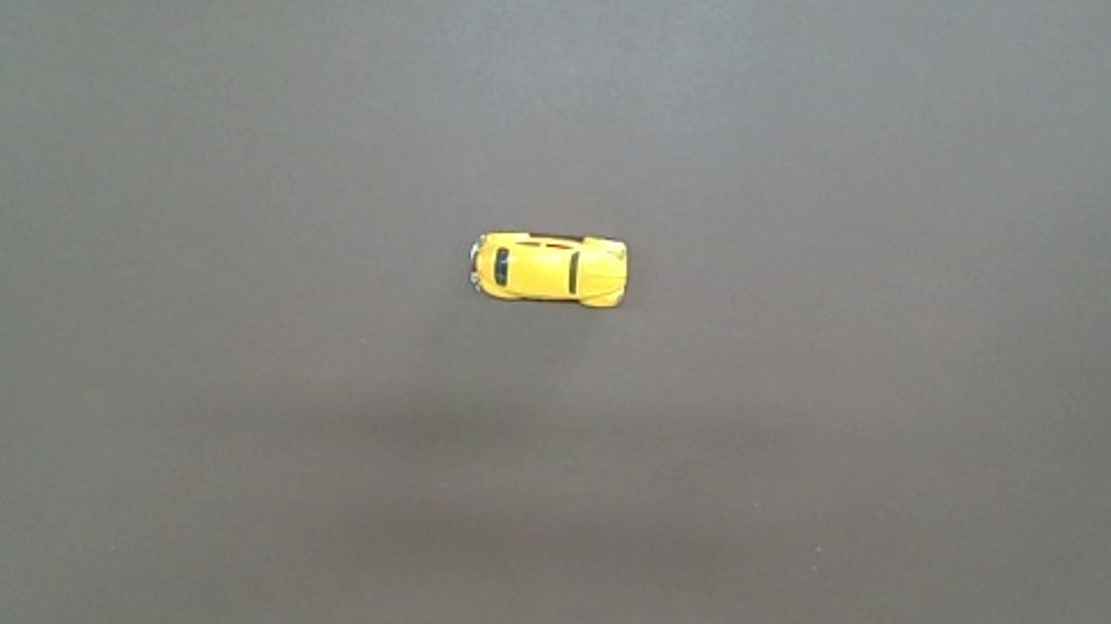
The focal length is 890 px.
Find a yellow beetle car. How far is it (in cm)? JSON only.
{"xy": [515, 266], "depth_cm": 60.7}
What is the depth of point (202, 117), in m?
0.63
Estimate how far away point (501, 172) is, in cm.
62.7
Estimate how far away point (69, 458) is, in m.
0.69
